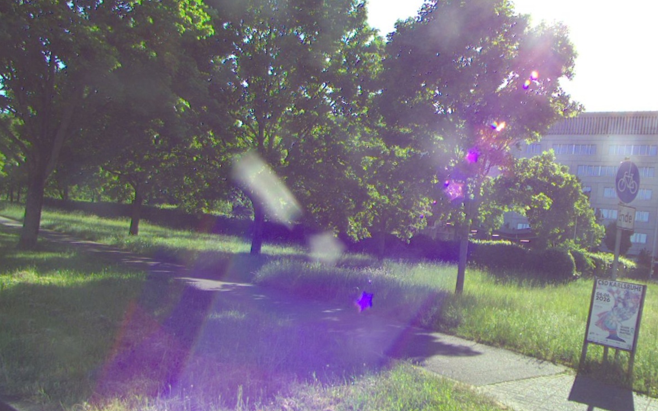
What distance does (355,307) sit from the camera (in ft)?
36.7

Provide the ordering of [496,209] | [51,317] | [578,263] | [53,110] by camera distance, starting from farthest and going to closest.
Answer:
1. [578,263]
2. [53,110]
3. [496,209]
4. [51,317]

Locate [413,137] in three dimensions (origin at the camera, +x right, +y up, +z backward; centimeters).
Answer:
(239, 183, -1562)

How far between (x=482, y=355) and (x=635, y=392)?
2.02m

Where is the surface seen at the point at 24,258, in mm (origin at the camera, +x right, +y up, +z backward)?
(-7082, -1241, -13943)

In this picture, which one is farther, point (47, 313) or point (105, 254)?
point (105, 254)

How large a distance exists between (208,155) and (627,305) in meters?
17.6

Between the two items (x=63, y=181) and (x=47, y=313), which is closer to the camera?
(x=47, y=313)

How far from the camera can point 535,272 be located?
35.1m

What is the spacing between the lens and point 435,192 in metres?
16.1

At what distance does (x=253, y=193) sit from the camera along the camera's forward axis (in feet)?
83.2

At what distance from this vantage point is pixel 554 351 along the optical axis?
25.3ft

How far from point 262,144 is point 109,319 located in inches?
722

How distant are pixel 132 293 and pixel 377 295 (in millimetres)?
4596

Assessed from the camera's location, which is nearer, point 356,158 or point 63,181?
point 356,158

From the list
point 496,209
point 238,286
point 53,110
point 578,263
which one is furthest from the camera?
point 578,263

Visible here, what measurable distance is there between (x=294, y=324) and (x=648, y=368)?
4.99 meters

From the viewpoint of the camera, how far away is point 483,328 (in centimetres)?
873

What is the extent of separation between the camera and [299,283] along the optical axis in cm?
1313

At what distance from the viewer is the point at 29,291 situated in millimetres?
8409

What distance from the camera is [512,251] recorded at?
3651 cm

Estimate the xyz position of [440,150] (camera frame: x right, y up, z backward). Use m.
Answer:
(3.38, 1.60, -16.74)

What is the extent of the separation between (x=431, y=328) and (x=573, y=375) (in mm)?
2922
